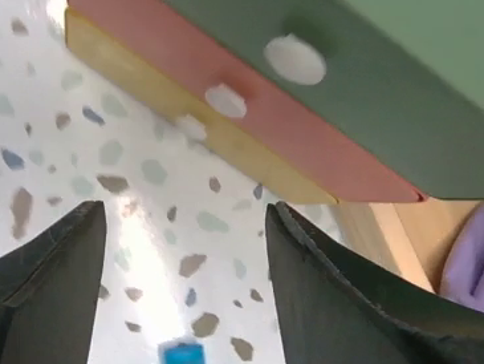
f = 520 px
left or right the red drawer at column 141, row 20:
Left
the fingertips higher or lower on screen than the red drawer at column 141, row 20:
Lower
